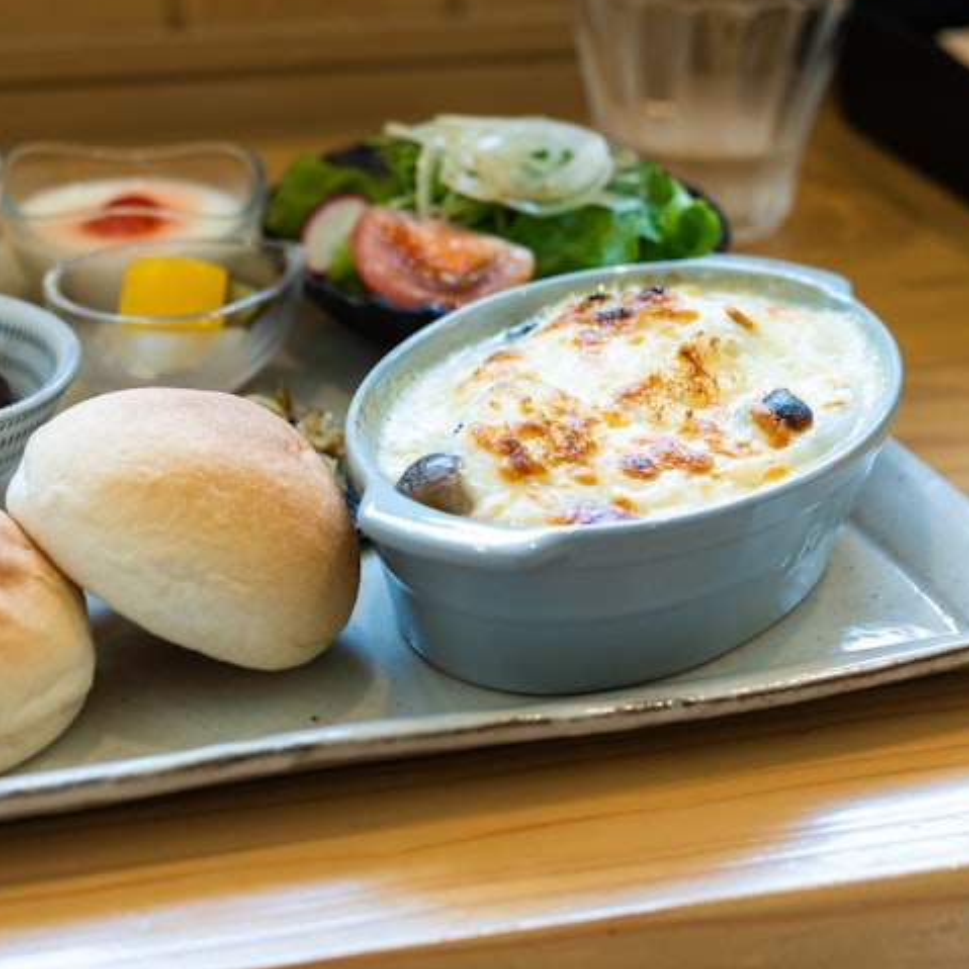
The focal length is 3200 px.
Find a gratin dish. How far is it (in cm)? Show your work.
Position in the image: (618, 563)
Endpoints: (391, 591), (885, 433)
Apparent span = sqrt((885 - 391)^2 + (591 - 433)^2) = 519 px
Physical span ≈ 10.8 cm
Depth = focal length * physical span / apparent span = 3200 * 10.8 / 519 = 66.6 cm
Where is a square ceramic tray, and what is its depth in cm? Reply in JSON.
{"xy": [223, 711], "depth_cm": 67.5}
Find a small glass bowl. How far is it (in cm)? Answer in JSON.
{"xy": [122, 199], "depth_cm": 88.3}
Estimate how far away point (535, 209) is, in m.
0.850
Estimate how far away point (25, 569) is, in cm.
66.7
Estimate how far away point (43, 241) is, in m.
0.864
